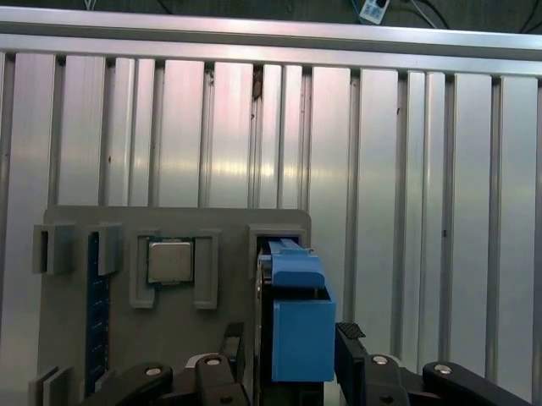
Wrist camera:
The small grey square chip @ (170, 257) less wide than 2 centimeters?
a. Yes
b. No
b. No
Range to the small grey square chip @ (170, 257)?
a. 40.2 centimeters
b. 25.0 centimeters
b. 25.0 centimeters
